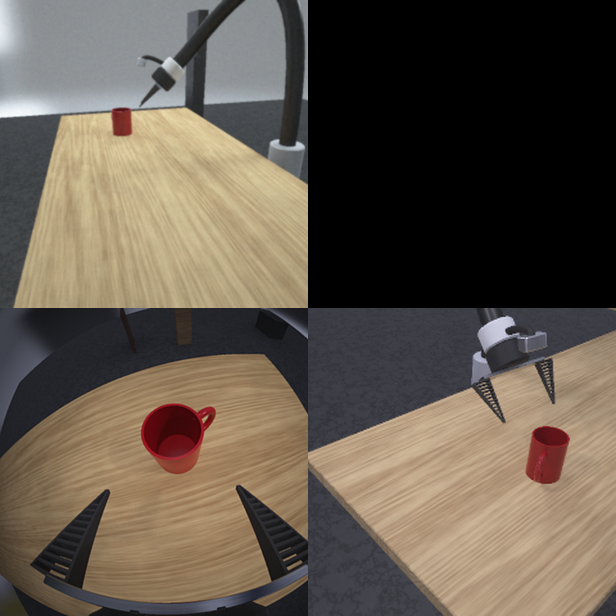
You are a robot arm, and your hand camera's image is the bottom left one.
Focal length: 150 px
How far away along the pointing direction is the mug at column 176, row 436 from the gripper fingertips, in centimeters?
around 13.0 centimeters

